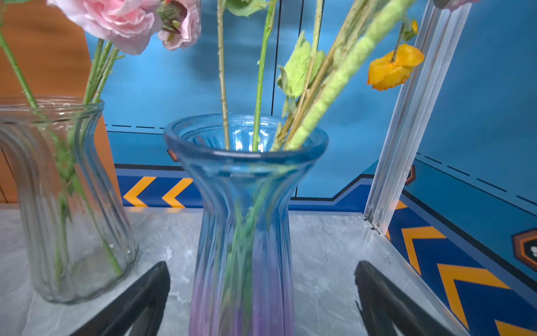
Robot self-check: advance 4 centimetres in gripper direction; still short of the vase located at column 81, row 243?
yes
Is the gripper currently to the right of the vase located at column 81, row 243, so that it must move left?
yes
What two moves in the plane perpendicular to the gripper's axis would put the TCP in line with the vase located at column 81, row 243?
21.4 centimetres to the left; 8.8 centimetres down
